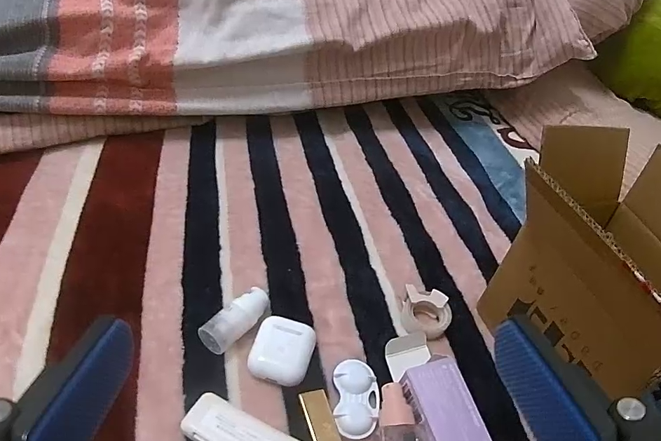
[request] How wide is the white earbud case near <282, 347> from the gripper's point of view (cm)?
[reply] 4cm
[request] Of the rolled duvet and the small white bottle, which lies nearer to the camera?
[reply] the small white bottle
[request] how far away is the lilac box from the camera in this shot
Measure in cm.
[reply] 26cm
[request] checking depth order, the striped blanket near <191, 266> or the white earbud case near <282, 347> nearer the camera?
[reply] the white earbud case
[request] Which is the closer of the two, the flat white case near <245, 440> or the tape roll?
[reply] the flat white case
